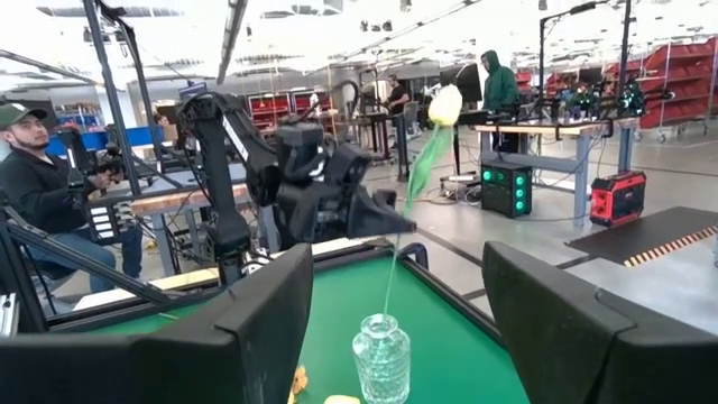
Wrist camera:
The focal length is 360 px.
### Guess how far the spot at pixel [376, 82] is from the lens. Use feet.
17.2ft.

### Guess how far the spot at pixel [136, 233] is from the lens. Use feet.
7.3ft.

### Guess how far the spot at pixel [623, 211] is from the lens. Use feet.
10.3ft.

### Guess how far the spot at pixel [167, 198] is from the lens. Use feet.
6.7ft.

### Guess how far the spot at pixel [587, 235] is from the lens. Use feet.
9.7ft.

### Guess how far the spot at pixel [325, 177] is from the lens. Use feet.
1.5ft.

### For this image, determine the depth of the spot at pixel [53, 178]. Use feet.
7.0ft.

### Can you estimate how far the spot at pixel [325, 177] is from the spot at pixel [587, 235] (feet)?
10.3ft.

